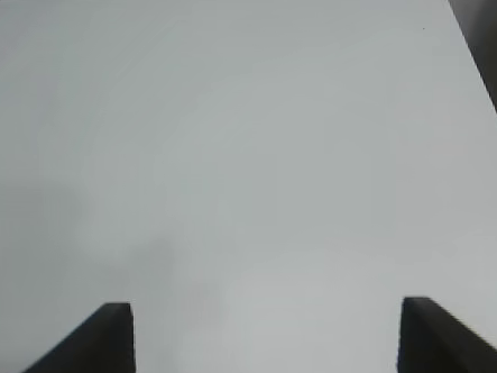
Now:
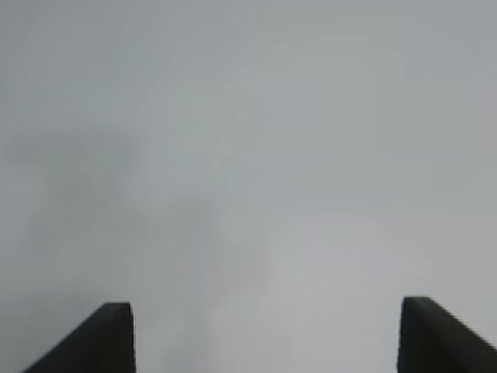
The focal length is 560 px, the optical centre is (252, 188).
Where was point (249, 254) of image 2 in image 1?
[201, 304]
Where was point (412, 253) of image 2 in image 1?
[352, 287]
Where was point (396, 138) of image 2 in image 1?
[329, 181]
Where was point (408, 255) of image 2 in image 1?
[349, 290]
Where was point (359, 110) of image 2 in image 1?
[293, 158]
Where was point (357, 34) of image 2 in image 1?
[286, 87]
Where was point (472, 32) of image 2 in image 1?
[389, 78]
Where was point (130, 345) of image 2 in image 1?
on the gripper
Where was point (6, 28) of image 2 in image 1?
out of view
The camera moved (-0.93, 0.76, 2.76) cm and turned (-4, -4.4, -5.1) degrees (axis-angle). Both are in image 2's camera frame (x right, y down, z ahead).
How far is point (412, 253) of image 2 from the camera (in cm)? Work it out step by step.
Match in image 1: (352, 287)
Lens distortion: small
With the camera's turn undone = (352, 287) rotated by (4, 4.4, 5.1) degrees = (388, 259)
Disparity in x = 388 - 412 = -24 px
Pixels from centre = 388 - 252 = 136 px
Depth = (focal length · move right - pixels from centre · move ahead) / disparity = (560 · (-0.93) - 136 · 2.76) / (-24) = (-520.8 - 375.36) / (-24) = -896.16 / (-24) = 37.3 cm
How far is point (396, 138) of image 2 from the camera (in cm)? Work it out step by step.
Match in image 1: (329, 181)
Lens distortion: small
With the camera's turn undone = (329, 181) rotated by (4, 4.4, 5.1) degrees = (376, 150)
Disparity in x = 376 - 396 = -20 px
Pixels from centre = 376 - 252 = 124 px
Depth = (focal length · move right - pixels from centre · move ahead) / disparity = (560 · (-0.93) - 124 · 2.76) / (-20) = (-520.8 - 342.24) / (-20) = -863.04 / (-20) = 43.2 cm
